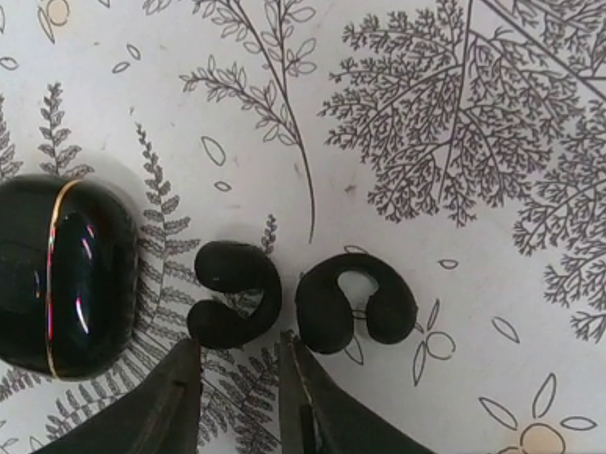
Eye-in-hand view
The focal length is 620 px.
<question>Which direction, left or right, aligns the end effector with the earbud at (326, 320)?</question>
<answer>Right.</answer>
